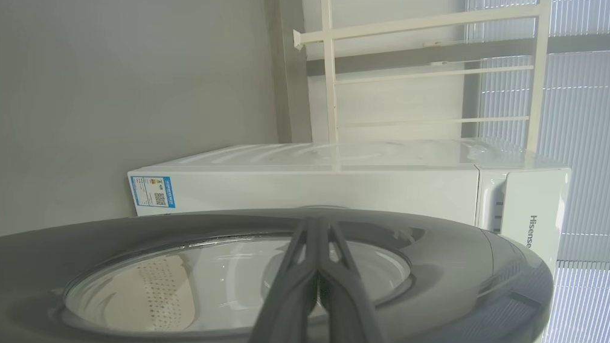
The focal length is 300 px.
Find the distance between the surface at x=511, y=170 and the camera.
0.366 meters

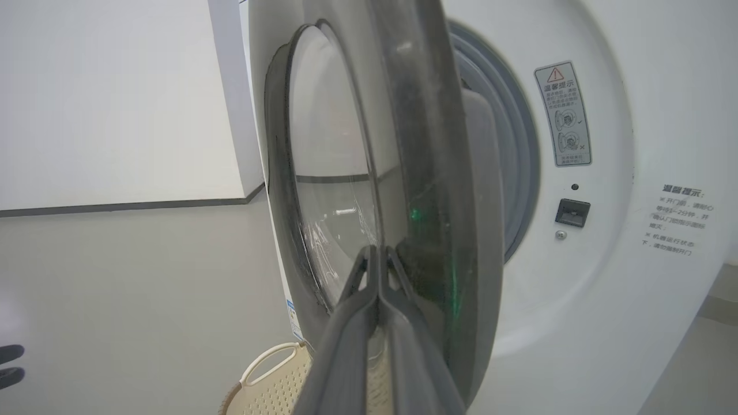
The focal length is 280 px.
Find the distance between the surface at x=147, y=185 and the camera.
1.414 meters

